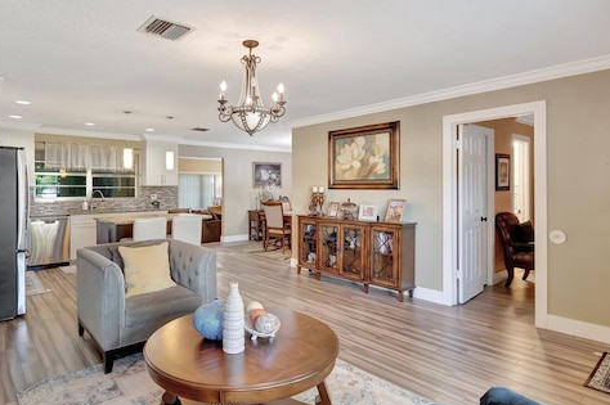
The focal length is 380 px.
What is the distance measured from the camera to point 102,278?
102 inches

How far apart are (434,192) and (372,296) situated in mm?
1481

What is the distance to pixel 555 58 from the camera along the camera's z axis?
3.37 meters

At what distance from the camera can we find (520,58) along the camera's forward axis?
3.34 m

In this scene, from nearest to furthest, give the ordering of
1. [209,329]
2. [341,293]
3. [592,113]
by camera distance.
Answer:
[209,329]
[592,113]
[341,293]

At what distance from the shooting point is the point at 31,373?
8.45 feet

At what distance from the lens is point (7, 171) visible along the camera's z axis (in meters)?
3.57

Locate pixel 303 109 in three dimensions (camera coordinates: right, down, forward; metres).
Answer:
(-0.04, -1.32, 5.33)

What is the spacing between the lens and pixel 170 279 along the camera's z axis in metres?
3.29

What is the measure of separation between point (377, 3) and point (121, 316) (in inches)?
107

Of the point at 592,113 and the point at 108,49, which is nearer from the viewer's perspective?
the point at 108,49

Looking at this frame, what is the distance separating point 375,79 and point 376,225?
1.82 metres

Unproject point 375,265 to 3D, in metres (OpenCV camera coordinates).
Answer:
(0.87, 0.79, 4.89)

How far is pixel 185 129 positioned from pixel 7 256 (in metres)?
3.85

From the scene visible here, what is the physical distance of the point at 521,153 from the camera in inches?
257

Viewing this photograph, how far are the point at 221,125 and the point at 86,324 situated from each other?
4.21 metres

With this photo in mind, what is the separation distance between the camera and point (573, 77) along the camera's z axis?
361 centimetres

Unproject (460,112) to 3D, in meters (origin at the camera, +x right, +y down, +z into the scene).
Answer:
(1.72, -1.02, 4.38)

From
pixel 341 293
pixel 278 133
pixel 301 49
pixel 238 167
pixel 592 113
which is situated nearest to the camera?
pixel 301 49

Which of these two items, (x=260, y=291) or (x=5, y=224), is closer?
(x=5, y=224)

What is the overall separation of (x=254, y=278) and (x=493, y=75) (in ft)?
12.9

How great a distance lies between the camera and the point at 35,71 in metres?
3.22
